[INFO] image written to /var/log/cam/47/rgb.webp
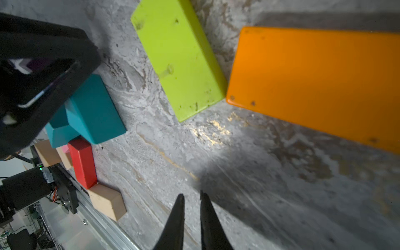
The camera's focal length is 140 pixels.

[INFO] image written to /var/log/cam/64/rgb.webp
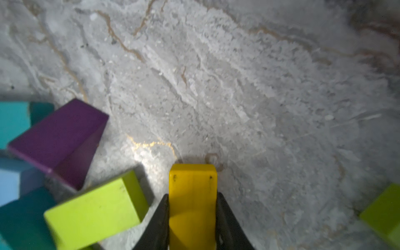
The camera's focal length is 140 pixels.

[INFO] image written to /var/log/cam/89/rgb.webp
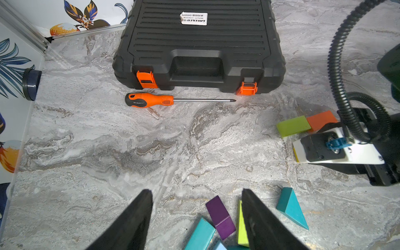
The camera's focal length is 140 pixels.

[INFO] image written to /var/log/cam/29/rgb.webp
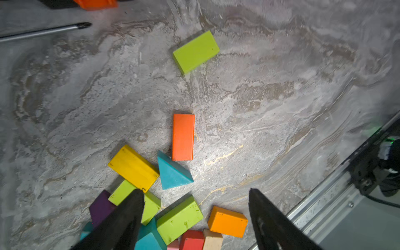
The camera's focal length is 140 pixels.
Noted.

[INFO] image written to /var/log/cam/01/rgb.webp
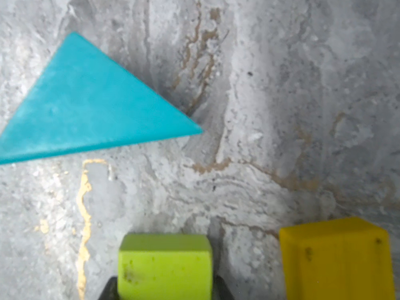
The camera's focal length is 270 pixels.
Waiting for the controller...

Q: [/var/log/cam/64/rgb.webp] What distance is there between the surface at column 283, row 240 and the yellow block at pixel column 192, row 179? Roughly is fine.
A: The vector from the surface at column 283, row 240 to the yellow block at pixel column 192, row 179 has a length of 79 mm.
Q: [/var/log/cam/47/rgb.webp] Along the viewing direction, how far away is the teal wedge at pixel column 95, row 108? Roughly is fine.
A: From where the picture was taken, the teal wedge at pixel column 95, row 108 is about 118 mm away.
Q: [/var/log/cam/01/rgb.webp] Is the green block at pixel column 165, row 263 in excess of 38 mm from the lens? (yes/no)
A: yes
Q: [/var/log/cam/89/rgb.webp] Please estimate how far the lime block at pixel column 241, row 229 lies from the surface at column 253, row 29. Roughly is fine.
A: The distance of the lime block at pixel column 241, row 229 from the surface at column 253, row 29 is about 382 mm.
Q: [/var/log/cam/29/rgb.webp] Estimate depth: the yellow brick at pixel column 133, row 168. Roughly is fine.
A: The camera's distance to the yellow brick at pixel column 133, row 168 comes out to 180 mm.
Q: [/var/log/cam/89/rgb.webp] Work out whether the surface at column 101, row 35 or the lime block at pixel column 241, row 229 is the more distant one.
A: Of the surface at column 101, row 35 and the lime block at pixel column 241, row 229, the more distant from the viewpoint is the surface at column 101, row 35.
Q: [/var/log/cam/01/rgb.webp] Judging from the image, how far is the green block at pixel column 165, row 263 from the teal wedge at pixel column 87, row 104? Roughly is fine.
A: Between the green block at pixel column 165, row 263 and the teal wedge at pixel column 87, row 104, the distance is 49 mm.
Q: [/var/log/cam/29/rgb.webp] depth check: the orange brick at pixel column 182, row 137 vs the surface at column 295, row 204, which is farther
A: Measured from the camera, the farther of the orange brick at pixel column 182, row 137 and the surface at column 295, row 204 is the surface at column 295, row 204.
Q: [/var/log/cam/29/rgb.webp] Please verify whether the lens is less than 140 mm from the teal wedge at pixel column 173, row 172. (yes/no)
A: no
